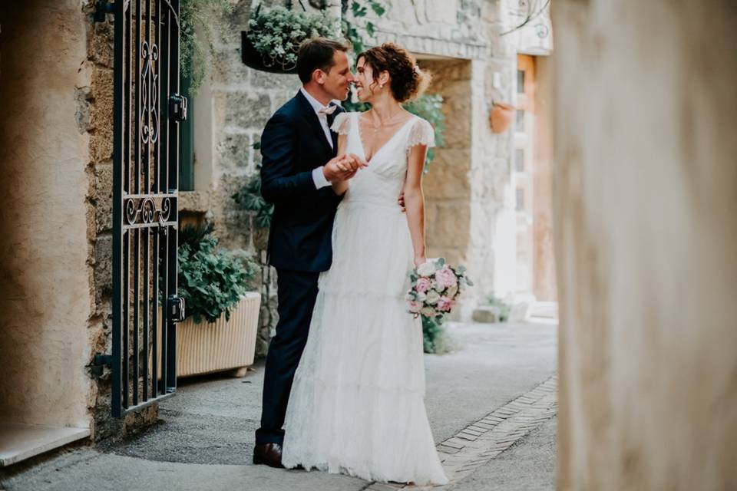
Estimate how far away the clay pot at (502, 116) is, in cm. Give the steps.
Edges: (500, 102), (500, 133)
Physical size: about 30.7 cm
Size in the image = 133 - 102 = 31 px
Focal length: about 1700 px
Distance = focal length * physical size / size in the image = 1700 * 30.7 / 31 = 1683.5 cm
